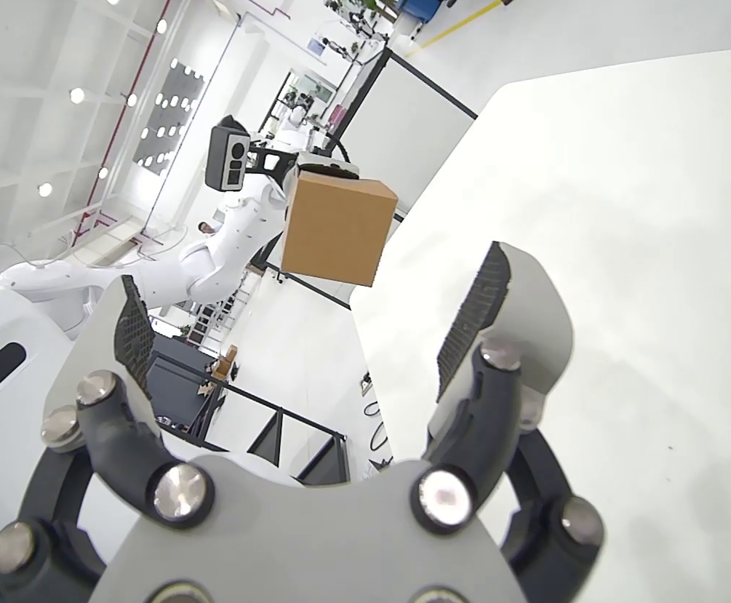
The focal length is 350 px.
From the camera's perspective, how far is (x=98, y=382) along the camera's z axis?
2.87 inches

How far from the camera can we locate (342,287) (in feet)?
4.020

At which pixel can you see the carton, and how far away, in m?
(336, 228), 0.290 m

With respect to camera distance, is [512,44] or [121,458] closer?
[121,458]

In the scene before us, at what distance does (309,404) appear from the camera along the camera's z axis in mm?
2383

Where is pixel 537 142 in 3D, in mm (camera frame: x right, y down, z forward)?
(266, -247, 543)

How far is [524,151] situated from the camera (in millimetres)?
562

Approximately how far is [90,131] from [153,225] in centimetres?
157.5

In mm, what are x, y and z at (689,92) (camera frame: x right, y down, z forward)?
(340, -214, 351)

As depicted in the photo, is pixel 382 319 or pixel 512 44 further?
pixel 512 44

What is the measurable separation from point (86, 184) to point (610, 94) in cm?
631.8

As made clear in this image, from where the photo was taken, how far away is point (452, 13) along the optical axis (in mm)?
3490

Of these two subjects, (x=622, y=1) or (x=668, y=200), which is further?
(x=622, y=1)

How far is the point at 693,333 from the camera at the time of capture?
283mm

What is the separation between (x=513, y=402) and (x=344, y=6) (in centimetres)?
588.3

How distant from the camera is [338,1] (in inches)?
165.57

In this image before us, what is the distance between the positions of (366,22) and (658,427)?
5.617m

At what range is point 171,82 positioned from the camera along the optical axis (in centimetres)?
463.4
